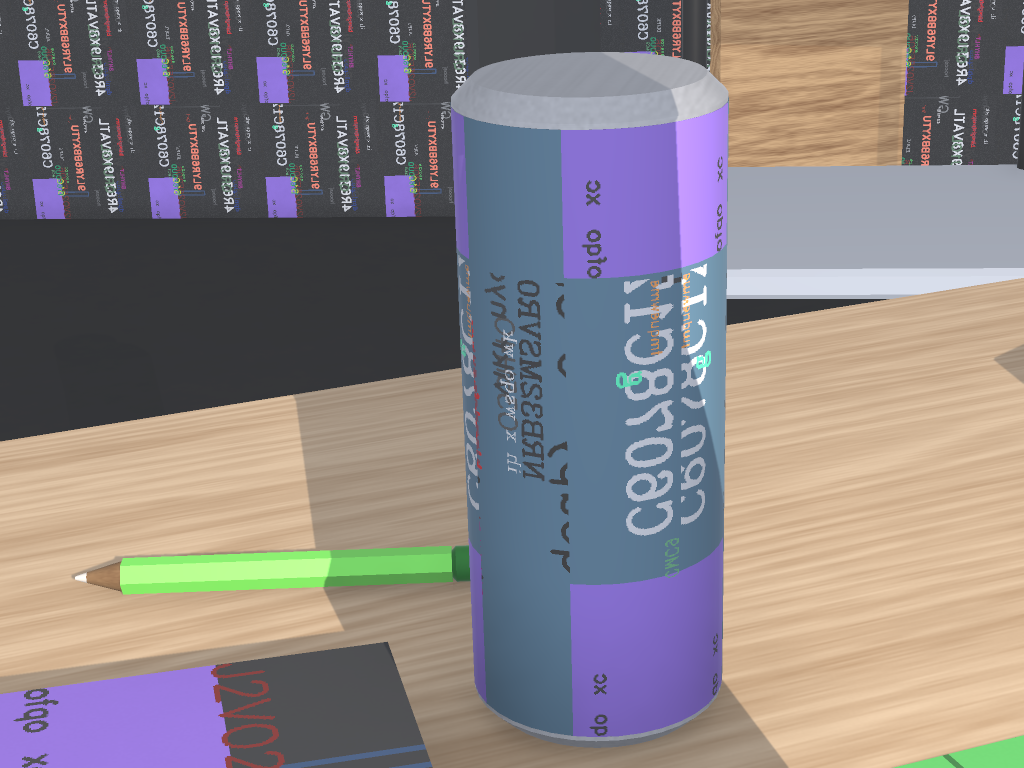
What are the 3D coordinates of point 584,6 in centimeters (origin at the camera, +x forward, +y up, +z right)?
(355.6, 72.6, 13.9)

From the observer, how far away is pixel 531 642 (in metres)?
0.369

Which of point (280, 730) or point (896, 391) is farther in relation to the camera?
point (896, 391)

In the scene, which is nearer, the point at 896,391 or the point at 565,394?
the point at 565,394

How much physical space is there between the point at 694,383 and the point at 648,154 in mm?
48

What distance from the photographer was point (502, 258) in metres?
0.344

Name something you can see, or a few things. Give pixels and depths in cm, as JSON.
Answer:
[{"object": "pencil", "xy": [284, 570], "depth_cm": 44.6}]

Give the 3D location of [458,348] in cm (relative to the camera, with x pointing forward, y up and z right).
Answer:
(297.6, 5.7, -8.6)

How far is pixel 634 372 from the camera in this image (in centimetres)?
34.6

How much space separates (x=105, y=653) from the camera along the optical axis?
422 mm

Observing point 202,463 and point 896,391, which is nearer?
point 202,463

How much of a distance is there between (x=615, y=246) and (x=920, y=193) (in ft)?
5.699

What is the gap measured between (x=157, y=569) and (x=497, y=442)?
0.124m

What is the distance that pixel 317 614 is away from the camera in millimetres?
437

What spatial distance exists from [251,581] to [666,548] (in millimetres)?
127

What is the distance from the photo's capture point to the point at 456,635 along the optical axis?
1.394 feet

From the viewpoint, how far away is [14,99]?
12.235ft

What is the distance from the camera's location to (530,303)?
344 mm
